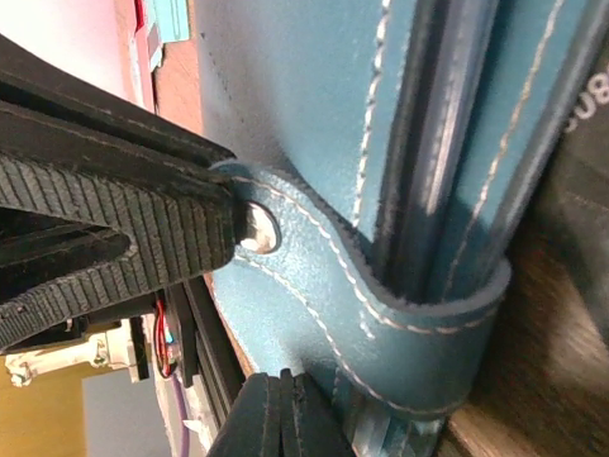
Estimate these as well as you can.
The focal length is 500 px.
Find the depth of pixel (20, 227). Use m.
0.094 metres.
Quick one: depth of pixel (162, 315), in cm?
37.5 centimetres.
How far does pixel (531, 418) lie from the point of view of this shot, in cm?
6.2 centimetres.
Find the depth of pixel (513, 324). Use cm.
6.2 centimetres.
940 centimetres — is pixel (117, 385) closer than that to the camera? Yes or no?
Yes.
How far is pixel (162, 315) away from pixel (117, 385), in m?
4.284 metres.
